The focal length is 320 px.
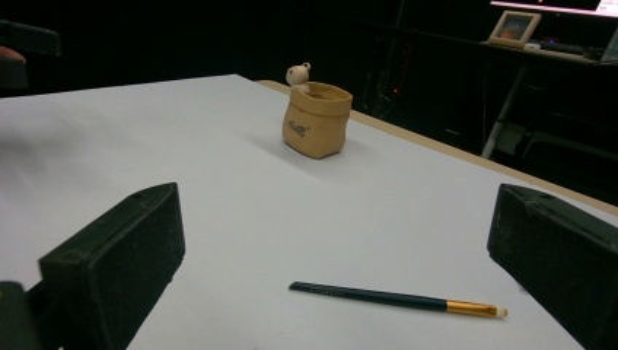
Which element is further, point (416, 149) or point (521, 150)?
point (521, 150)

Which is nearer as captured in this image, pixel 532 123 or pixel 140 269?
pixel 140 269

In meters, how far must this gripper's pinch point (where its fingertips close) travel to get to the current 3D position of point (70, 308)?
0.08

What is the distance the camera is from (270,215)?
0.29 m

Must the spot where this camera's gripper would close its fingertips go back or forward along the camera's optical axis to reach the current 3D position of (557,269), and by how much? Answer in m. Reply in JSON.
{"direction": "back", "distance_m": 0.044}

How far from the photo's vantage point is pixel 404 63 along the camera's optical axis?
76.29 inches

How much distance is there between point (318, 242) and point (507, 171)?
1.170ft

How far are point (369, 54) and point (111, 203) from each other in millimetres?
1813

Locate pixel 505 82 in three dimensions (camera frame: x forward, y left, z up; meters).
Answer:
(1.594, -0.997, 0.466)

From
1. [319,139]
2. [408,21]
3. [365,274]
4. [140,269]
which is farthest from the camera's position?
[408,21]

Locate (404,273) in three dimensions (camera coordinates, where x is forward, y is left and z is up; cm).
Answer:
(24.5, -7.4, -7.7)

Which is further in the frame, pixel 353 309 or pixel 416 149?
pixel 416 149

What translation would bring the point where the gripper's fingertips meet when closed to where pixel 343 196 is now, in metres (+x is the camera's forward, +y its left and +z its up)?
(0.219, -0.028, -0.016)

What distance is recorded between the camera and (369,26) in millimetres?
1272

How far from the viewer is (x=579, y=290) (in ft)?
0.21

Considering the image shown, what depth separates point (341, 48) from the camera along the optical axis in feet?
5.69

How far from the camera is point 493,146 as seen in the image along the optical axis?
1.56 meters

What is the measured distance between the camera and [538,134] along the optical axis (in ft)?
4.73

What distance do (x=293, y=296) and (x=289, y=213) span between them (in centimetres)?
9.3

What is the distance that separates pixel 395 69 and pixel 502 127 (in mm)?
755

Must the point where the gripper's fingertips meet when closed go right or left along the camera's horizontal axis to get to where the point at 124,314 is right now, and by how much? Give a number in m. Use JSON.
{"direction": "left", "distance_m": 0.046}

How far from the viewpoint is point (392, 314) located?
21.2 centimetres

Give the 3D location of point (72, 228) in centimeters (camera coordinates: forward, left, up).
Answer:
(24.7, 18.6, -4.2)

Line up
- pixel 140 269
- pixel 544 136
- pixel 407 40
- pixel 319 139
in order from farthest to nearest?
pixel 544 136 > pixel 407 40 > pixel 319 139 > pixel 140 269

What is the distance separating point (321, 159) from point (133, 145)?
227mm

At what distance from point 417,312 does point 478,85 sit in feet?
5.84

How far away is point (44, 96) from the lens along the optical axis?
0.47 meters
